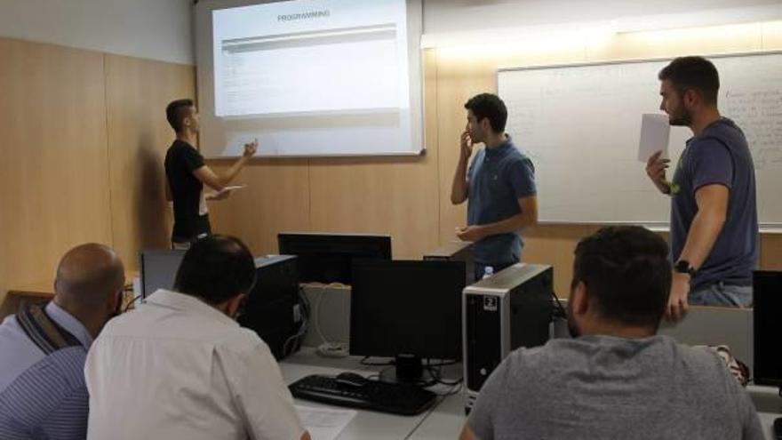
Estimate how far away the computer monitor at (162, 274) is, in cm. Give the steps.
Opposite edges: (145, 250), (145, 298)
True span ~ 18.7 cm
Apparent span = 298 - 250 = 48 px
Focal length ~ 750 px
Distance from the camera = focal length * true span / apparent span = 750 * 18.7 / 48 = 292.2 cm
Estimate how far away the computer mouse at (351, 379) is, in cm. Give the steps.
Opposite edges: (335, 376), (366, 383)
True span ~ 10.3 cm
Apparent span = sqrt((366 - 335)**2 + (383 - 376)**2) = 32 px
Distance from the camera = focal length * true span / apparent span = 750 * 10.3 / 32 = 241.4 cm
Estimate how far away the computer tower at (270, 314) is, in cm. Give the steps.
Opposite edges: (278, 255), (278, 360)
True span ~ 39.6 cm
Apparent span = 360 - 255 = 105 px
Distance from the camera = focal length * true span / apparent span = 750 * 39.6 / 105 = 282.9 cm
